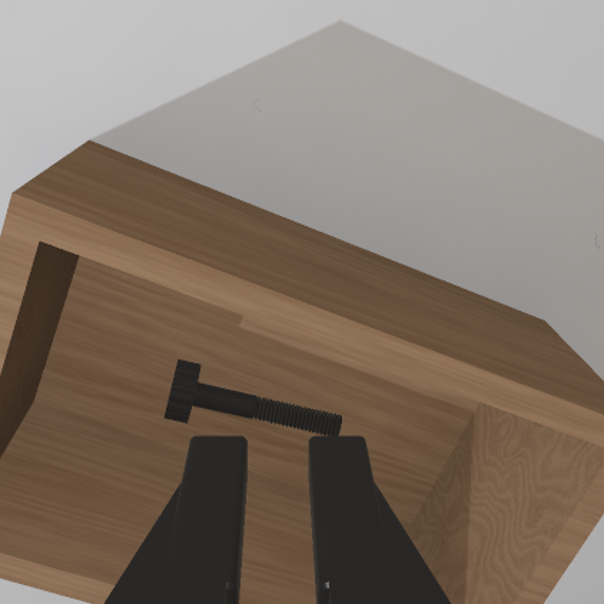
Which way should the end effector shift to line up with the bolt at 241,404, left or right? Left.
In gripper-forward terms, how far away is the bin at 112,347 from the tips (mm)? 118 mm.
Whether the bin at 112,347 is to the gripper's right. Nope.
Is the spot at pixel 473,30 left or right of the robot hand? Right.
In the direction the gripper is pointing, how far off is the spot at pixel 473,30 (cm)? 12.6 cm.
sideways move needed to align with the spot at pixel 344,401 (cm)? Right 2.2 cm.
